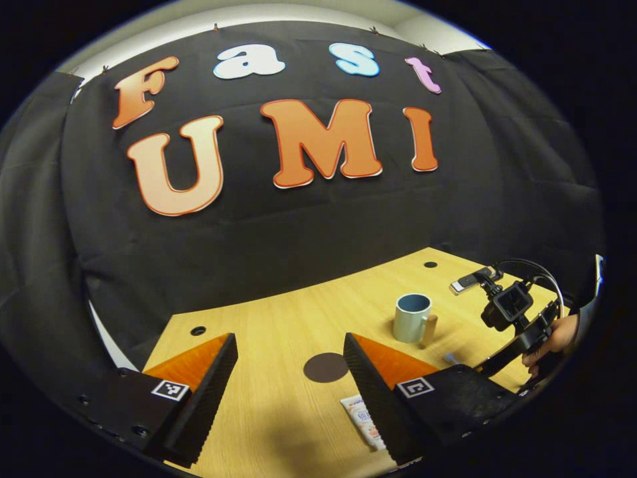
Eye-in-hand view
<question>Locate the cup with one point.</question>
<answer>(413,317)</answer>
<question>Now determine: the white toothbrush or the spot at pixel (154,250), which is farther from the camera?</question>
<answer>can't see any white toothbrush</answer>
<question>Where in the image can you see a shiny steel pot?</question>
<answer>not in the image</answer>
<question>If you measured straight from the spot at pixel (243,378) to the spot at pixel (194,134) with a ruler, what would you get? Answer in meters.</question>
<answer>around 0.796 m</answer>
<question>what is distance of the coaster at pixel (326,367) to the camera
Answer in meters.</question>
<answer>around 0.411 m</answer>
